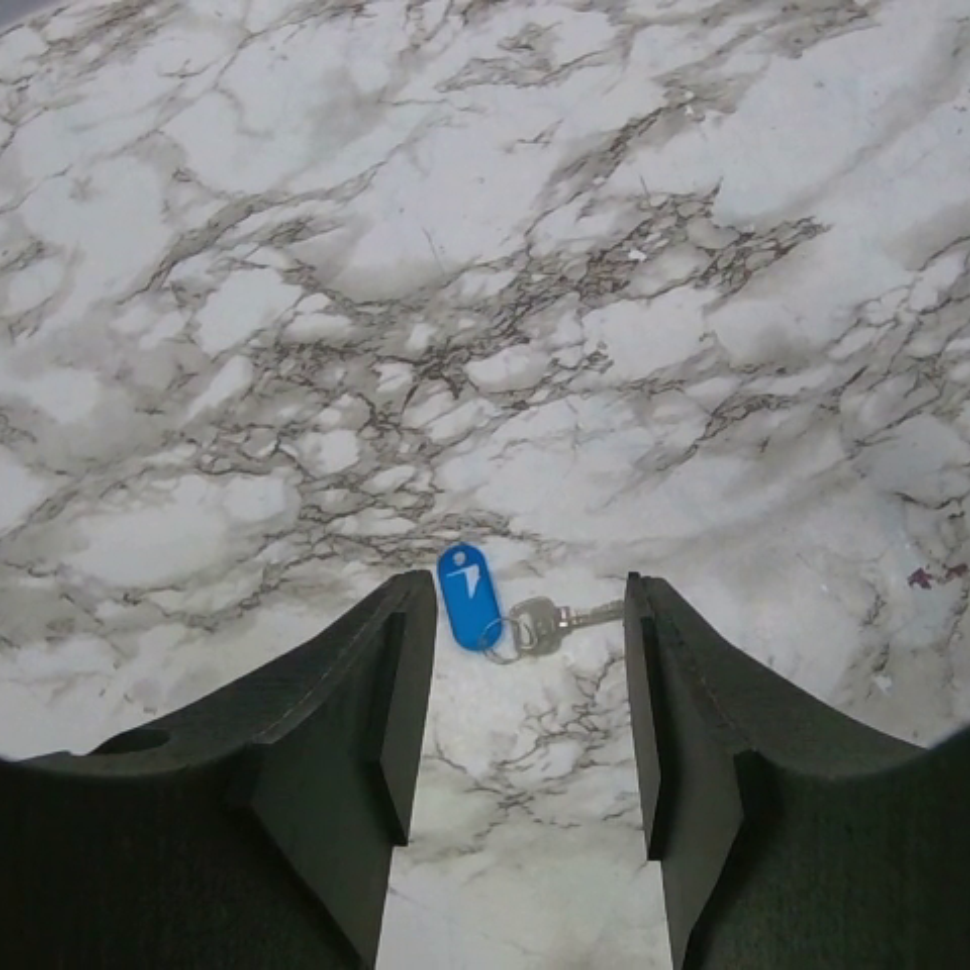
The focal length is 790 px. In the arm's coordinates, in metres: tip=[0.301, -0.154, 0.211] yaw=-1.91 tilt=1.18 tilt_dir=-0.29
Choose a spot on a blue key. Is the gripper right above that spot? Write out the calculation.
Blue key: at (469, 597)
Spot straight below the gripper: (604, 678)
Gap right in the image ≈ -0.057 m
Gap up in the image ≈ 0.035 m
Image right, in the arm's axes = (cos(yaw), sin(yaw)) = (cos(-1.91), sin(-1.91)) = (-0.333, -0.943)
Image up, in the arm's axes = (-sin(yaw), cos(yaw)) = (0.943, -0.333)
Move = gap right × image right + gap up × image up = -0.057 × (-0.333, -0.943) + 0.035 × (0.943, -0.333) = (0.052, 0.042) m
New position = tip + move = (0.301, -0.154) + (0.052, 0.042) = (0.353, -0.112) m
Length of the move = √(0.052² + 0.042²) = 0.067 m
Lined up (within 0.02 m)? 0.067 ≥ 0.02, so no
